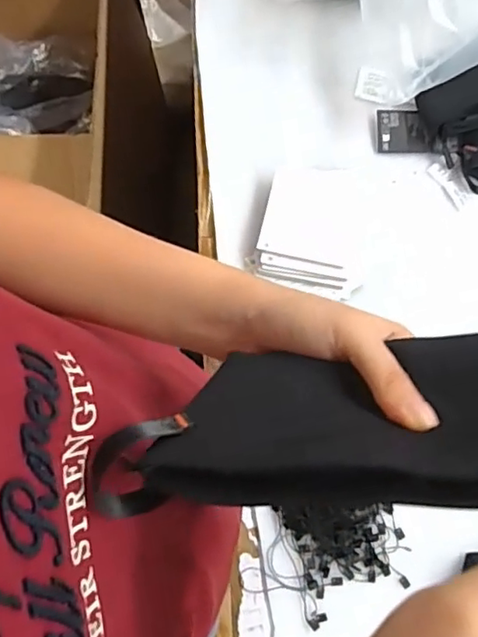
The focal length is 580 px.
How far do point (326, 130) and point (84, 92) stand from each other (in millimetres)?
675

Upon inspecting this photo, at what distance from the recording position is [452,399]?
250 mm

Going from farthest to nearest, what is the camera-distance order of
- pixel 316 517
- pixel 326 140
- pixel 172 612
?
pixel 326 140 → pixel 316 517 → pixel 172 612

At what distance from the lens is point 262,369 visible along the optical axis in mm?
292

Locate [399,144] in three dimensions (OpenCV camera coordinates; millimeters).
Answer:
(182, -194, 641)

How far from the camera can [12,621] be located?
0.683 ft

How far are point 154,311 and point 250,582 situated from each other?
0.322 metres

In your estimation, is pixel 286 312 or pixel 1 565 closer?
pixel 1 565

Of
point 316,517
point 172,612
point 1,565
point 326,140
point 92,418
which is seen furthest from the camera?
point 326,140

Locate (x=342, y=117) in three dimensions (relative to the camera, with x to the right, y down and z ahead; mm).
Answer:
(120, -226, 655)

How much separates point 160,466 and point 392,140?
51.0 centimetres

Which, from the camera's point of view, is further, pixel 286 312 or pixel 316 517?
pixel 316 517

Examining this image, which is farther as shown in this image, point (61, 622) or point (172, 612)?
point (172, 612)

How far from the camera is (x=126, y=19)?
1109 mm

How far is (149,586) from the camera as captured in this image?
30.4cm

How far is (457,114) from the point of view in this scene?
0.625 m

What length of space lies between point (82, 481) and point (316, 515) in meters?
0.313

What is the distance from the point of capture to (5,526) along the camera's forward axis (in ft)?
0.715

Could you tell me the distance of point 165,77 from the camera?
130.4cm

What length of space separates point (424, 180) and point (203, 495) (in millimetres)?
499

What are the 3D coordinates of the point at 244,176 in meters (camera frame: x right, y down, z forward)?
(0.009, -0.152, 0.628)

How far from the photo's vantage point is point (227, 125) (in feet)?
2.141

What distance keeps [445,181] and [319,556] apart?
41.5 centimetres
